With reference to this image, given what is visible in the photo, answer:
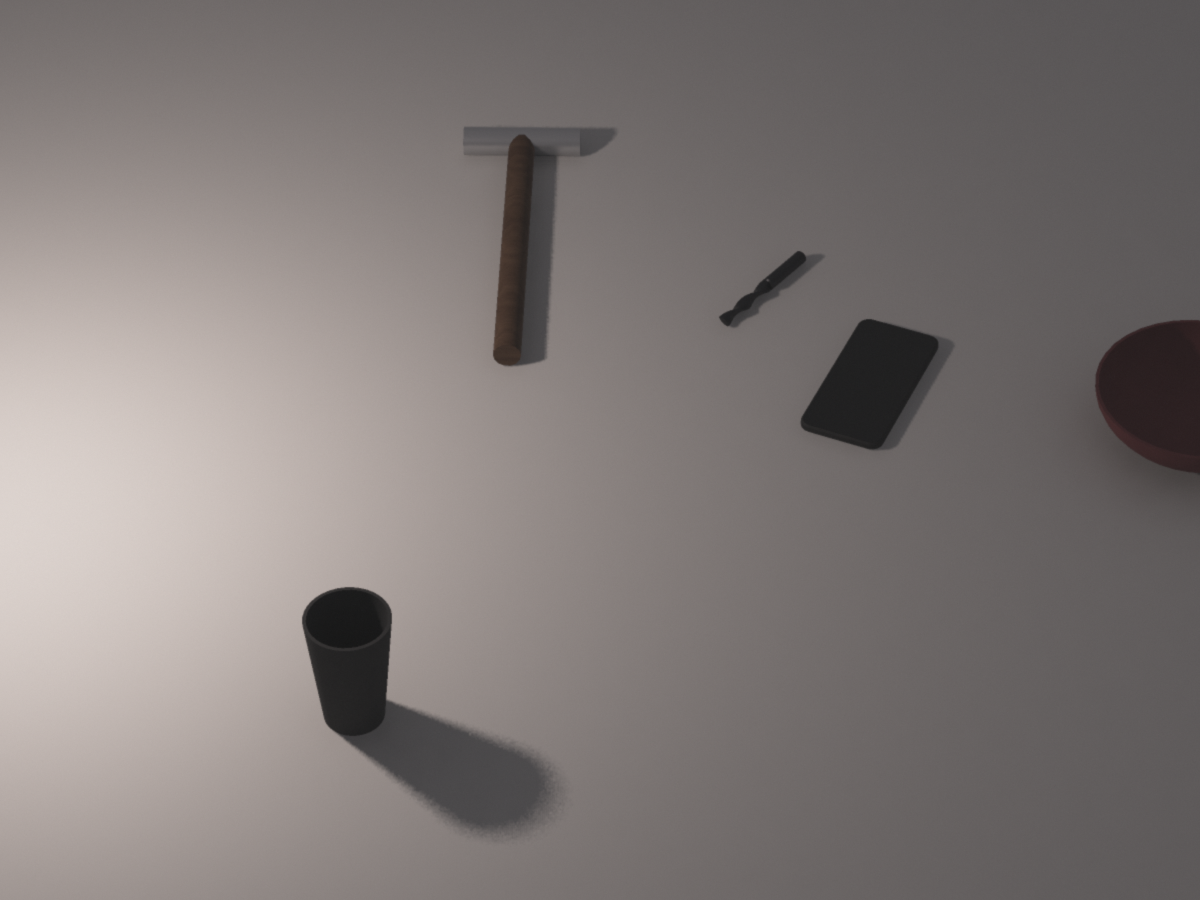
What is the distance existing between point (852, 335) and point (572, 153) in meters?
0.365

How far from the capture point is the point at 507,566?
10.346ft

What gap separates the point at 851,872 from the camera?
2901 mm

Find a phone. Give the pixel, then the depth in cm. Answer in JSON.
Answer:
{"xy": [869, 384], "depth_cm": 330.6}

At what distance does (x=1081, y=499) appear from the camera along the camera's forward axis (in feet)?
10.521

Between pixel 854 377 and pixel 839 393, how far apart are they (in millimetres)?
25

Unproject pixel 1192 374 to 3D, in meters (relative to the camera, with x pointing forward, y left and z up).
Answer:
(3.307, -0.521, 0.066)

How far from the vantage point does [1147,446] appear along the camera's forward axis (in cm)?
318.4

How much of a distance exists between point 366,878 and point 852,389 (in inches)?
26.95

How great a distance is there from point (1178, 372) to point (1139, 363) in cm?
3.7

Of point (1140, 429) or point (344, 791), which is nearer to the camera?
point (344, 791)

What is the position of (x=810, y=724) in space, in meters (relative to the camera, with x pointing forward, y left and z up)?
(3.016, -0.169, -0.220)

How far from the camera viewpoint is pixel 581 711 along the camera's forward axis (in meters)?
3.029

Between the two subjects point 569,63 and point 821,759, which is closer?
point 821,759

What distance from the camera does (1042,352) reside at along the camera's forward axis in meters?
3.348

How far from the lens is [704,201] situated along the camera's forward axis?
3.510 m

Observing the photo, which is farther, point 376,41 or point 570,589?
point 376,41

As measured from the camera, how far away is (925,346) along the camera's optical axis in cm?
334.3
